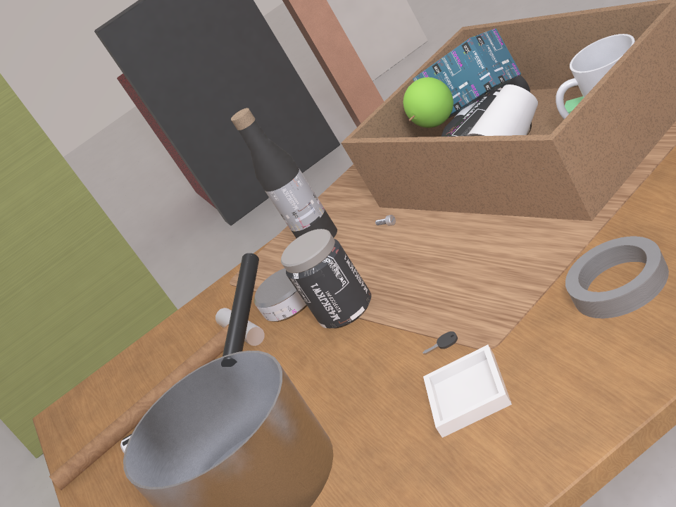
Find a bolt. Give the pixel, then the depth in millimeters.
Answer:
(386, 220), 1498 millimeters

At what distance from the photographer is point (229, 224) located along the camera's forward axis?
3.733 meters

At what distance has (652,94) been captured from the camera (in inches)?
51.40

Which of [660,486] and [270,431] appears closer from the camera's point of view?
[270,431]

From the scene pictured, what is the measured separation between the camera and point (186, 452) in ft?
4.016

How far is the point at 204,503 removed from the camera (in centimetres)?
105.5

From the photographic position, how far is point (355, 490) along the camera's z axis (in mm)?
1085

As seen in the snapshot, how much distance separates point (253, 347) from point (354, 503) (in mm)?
407

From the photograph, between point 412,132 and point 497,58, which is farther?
point 412,132

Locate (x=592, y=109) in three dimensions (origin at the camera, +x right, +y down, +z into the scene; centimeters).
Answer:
(30.0, -17.0, 124.0)

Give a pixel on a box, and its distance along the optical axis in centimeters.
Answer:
(474, 69), 146.6 centimeters

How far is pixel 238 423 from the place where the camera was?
1.248 m

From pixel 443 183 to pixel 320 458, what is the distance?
1.498 ft

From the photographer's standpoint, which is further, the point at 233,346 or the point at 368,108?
the point at 368,108

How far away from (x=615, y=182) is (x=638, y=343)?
29.3 cm

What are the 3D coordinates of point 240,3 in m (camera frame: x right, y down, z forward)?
(-0.328, -0.840, 3.536)

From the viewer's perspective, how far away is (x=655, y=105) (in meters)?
1.311

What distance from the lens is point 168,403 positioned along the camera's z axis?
47.58 inches

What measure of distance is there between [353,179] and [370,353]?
0.492 m
